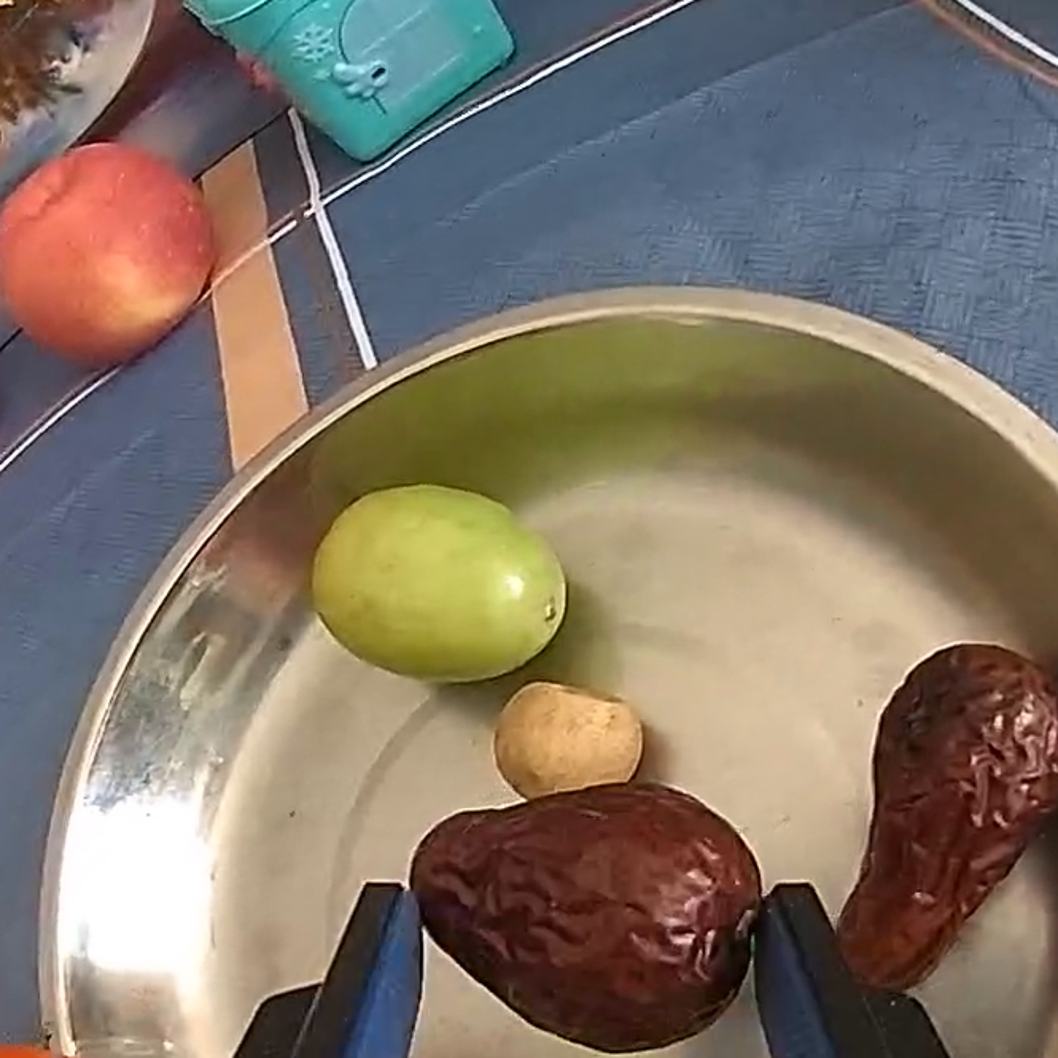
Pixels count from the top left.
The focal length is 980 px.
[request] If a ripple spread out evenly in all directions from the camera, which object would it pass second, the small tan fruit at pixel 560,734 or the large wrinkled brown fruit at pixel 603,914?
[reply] the small tan fruit
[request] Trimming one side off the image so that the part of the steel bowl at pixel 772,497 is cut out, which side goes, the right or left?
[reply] right
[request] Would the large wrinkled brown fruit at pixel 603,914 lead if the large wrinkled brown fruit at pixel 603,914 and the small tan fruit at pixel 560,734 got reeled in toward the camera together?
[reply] yes
